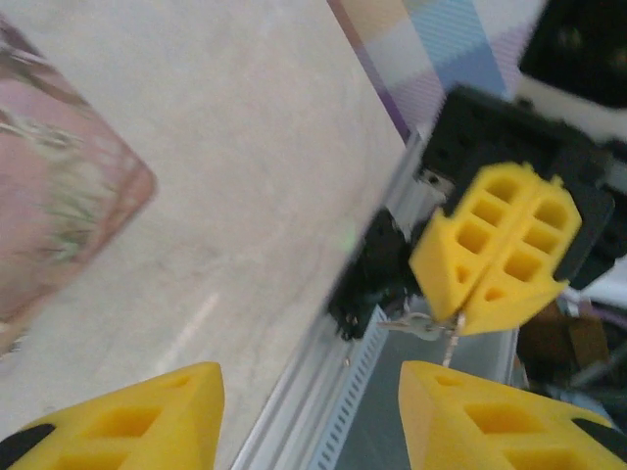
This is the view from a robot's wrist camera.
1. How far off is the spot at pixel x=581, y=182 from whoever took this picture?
~14 cm
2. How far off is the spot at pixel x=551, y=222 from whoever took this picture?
~14 cm
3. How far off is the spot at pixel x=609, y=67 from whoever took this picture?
~13 cm
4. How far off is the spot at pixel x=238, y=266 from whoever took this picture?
~39 cm
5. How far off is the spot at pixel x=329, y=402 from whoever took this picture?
~45 cm
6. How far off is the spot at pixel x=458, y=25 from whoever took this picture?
~57 cm
